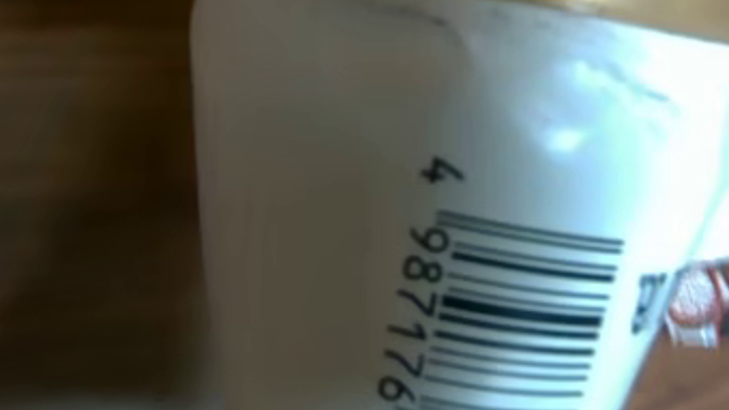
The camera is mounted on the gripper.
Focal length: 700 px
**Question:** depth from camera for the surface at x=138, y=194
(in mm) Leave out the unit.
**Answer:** 155

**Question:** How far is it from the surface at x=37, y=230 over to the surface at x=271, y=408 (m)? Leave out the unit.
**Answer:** 0.108

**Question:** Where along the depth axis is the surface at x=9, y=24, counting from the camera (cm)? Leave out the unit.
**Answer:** 13.7

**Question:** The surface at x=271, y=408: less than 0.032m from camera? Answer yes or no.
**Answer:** No.

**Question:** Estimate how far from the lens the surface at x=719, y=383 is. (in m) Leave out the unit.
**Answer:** 0.232

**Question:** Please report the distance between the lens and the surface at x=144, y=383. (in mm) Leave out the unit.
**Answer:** 169

